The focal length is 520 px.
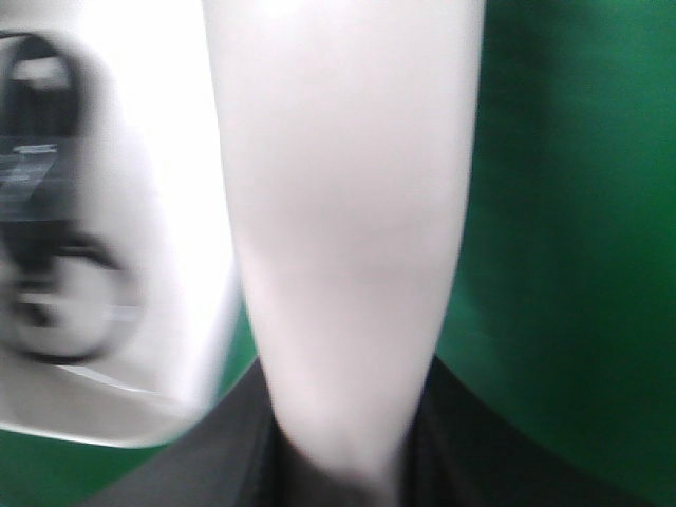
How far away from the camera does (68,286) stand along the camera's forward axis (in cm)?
25.8

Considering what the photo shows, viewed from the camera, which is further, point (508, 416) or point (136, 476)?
point (508, 416)

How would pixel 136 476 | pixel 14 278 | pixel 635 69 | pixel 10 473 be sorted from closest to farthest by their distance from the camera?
pixel 136 476 → pixel 635 69 → pixel 14 278 → pixel 10 473

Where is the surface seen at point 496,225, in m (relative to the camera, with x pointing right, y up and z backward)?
(0.069, 0.005, -0.231)

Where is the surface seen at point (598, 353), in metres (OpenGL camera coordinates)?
(0.111, -0.050, -0.227)

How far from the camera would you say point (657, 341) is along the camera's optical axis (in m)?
0.233

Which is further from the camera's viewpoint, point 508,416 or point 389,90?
point 508,416

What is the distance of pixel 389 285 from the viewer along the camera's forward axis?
0.080 meters

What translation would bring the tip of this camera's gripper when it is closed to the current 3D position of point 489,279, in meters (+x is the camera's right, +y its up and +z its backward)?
(0.067, 0.011, -0.116)

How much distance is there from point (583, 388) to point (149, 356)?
0.664 feet

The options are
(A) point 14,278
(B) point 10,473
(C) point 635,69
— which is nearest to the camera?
(C) point 635,69

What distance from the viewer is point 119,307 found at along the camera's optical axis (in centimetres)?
25.6

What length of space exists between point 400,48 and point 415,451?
55 millimetres

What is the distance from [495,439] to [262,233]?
46mm

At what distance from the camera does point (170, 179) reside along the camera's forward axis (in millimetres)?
244

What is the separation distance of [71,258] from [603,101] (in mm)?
251

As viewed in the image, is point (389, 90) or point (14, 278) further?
point (14, 278)

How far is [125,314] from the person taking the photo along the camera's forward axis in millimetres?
256

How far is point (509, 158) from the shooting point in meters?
0.215

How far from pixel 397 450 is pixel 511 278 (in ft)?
0.545

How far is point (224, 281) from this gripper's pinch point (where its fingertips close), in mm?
140

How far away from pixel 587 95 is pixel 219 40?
0.187m

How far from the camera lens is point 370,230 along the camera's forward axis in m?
0.077

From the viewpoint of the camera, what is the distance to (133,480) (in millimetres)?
67

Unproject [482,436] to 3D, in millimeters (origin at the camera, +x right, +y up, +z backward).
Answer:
(21, -29, -77)

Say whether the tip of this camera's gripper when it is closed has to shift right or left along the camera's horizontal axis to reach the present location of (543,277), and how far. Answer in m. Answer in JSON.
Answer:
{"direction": "right", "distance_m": 0.086}

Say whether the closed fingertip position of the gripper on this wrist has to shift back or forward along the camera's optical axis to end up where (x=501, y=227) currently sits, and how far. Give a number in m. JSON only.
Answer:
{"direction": "forward", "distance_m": 0.108}
